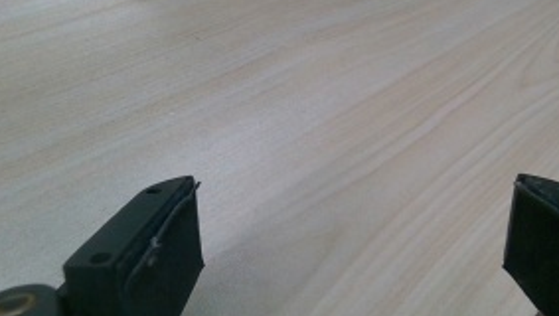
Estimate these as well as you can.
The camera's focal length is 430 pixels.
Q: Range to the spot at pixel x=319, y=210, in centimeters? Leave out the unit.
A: 15.3
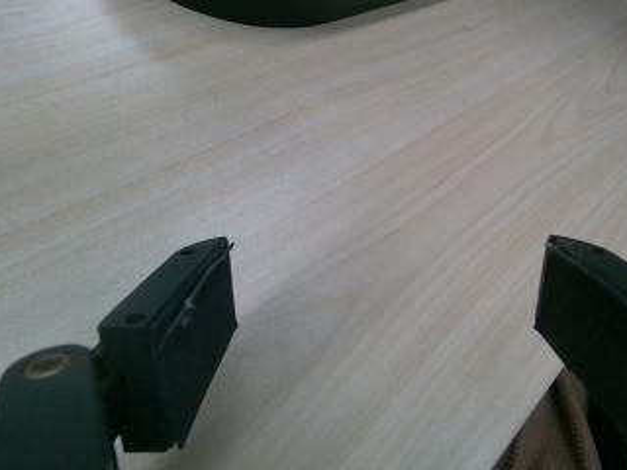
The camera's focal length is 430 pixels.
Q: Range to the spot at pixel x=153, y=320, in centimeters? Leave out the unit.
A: 6.6
